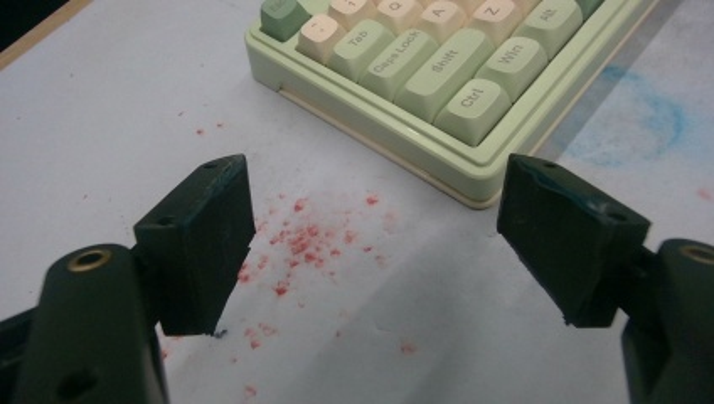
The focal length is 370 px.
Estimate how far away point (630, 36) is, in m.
0.154
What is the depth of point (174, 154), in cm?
19.6
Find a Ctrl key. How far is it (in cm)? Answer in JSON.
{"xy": [479, 105], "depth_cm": 12.3}
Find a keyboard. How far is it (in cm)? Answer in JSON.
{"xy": [450, 79], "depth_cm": 13.1}
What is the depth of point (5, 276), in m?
0.184
